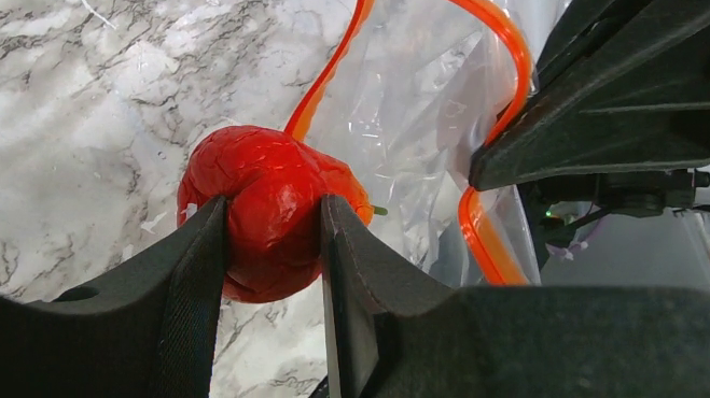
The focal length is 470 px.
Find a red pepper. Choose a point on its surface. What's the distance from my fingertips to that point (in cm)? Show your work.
Where the fingertips would meet: pixel (274, 204), depth ≈ 14.9 cm
Red pepper: pixel (253, 167), depth ≈ 13.9 cm
Forward = object depth − fingertip depth = 13.9 − 14.9 = -1.0 cm
Right of the fingertips ≈ -0.6 cm
Down from the fingertips ≈ -1.2 cm
Distance = √(forward² + right² + down²) = √((-1.0)² + (-0.6)² + (-1.2)²) = 1.7 cm
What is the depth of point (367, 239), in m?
0.10
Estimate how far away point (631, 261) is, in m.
0.61
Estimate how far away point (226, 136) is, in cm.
15.1
